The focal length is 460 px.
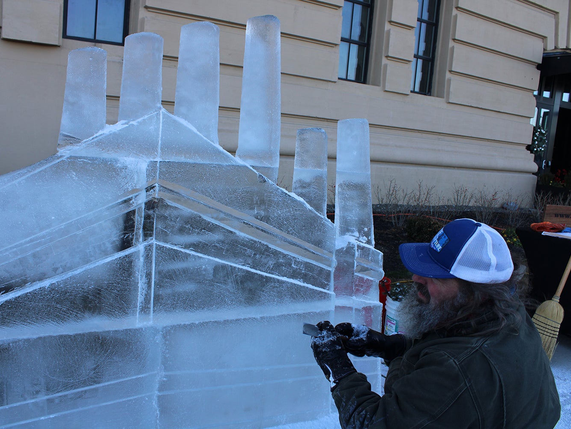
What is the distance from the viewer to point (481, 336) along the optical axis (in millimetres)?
1470

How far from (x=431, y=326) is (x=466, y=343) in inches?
6.5

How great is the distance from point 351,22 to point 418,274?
25.8 ft

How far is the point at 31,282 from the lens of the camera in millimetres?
1868

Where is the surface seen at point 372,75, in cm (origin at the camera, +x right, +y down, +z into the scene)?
(163, -262, 867)

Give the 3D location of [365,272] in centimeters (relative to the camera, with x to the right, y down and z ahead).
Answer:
(46, 33, 267)

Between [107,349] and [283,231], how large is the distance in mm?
990

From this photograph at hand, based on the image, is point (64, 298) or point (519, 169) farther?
point (519, 169)

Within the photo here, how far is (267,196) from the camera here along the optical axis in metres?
2.28

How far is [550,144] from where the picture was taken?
12.7m

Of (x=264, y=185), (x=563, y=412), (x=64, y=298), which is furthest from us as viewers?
(x=563, y=412)

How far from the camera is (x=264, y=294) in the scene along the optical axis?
2.32 meters

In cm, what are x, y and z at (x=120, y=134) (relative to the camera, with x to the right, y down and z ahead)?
(-73, -35, 199)

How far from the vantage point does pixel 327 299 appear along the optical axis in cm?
252

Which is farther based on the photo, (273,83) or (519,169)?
(519,169)

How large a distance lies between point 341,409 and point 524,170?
1079 cm

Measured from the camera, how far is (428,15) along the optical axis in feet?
30.7

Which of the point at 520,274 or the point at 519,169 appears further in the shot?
the point at 519,169

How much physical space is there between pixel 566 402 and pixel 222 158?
2.83 meters

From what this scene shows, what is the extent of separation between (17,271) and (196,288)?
0.75m

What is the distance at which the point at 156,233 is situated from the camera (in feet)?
6.70

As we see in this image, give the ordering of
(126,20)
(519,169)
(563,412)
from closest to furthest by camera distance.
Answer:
1. (563,412)
2. (126,20)
3. (519,169)

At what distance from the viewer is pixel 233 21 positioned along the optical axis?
6.66 m
